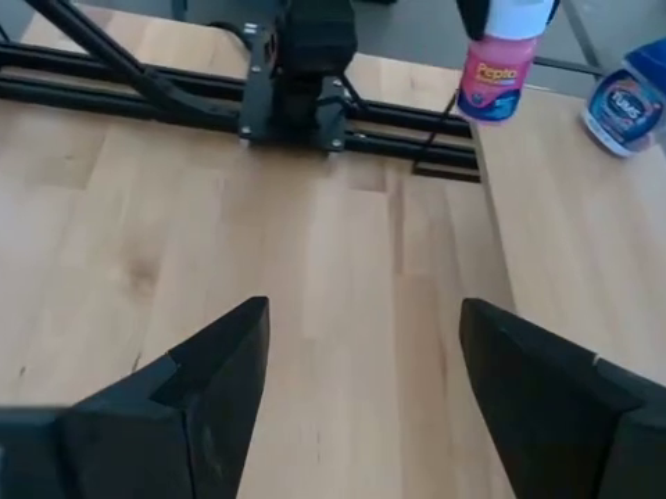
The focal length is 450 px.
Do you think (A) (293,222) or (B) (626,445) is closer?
(B) (626,445)

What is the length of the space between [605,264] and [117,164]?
48.5 cm

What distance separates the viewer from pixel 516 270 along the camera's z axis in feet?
1.110

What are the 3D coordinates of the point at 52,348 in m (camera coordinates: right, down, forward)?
(-0.246, 0.087, 0.381)

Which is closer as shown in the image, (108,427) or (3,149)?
(108,427)

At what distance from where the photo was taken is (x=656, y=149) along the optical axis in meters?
0.446

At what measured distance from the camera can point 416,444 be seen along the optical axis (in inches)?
15.97

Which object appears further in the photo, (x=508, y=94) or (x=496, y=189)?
(x=496, y=189)

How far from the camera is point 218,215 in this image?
48.2cm

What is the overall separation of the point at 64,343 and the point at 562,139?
493 mm

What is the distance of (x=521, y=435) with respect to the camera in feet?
0.261

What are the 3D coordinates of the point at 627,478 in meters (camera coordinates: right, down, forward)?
(0.036, 0.028, 0.055)

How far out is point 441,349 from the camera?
1.502 ft

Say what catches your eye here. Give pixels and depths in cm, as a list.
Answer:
- shelf [572, 250]: 35.9 cm
- pink bottle [497, 68]: 26.3 cm

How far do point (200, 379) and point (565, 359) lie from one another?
58mm

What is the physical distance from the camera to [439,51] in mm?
2123

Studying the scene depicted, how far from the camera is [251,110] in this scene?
535 mm

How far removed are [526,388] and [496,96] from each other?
243mm
